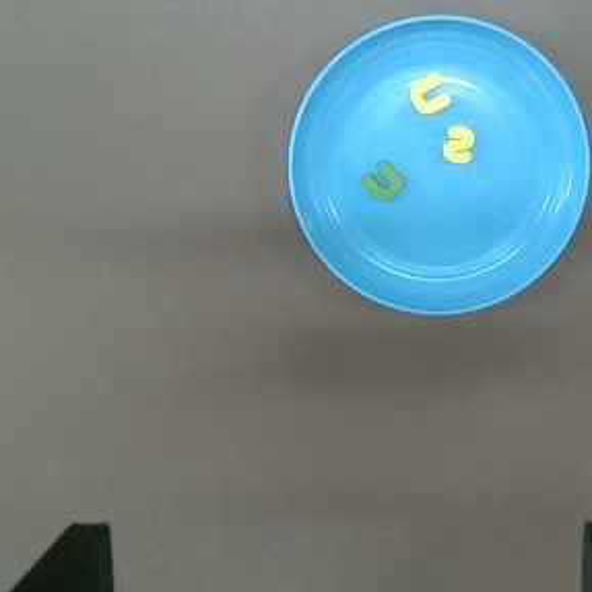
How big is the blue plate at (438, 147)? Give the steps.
True size ~ 19.5 cm
Opposite edges: (289, 166), (588, 166)
Apparent size = 588 - 289 = 299 px
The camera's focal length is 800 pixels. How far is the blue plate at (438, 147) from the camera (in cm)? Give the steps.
Depth = focal length * true size / apparent size = 800 * 19.5 / 299 = 52.2 cm
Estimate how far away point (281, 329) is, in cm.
57.2
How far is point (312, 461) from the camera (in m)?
0.595
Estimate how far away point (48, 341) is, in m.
0.576
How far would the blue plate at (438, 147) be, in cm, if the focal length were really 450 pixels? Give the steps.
Depth = focal length * true size / apparent size = 450 * 19.5 / 299 = 29.3 cm
